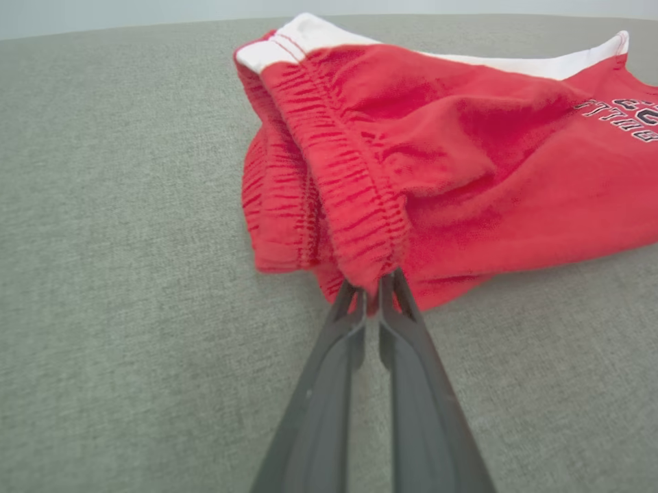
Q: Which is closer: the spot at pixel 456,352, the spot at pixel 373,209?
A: The spot at pixel 373,209 sits closer.
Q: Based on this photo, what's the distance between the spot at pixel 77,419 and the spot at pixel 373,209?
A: That's roughly 0.114 m.
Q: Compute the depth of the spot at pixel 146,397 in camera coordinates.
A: Somewhere near 0.115 m.
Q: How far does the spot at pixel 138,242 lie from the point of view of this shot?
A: About 0.144 m from the camera.
